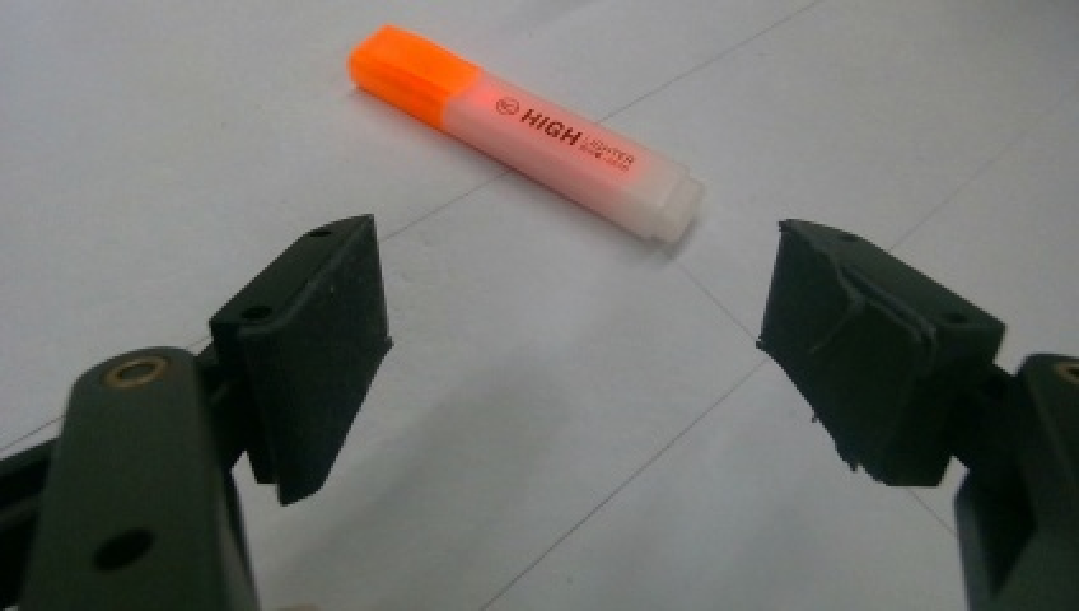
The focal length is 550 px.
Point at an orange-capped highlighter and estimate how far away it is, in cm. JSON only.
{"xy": [632, 184], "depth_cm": 15.7}
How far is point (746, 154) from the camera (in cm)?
18.4
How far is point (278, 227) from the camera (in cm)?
15.8
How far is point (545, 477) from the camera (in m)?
0.130
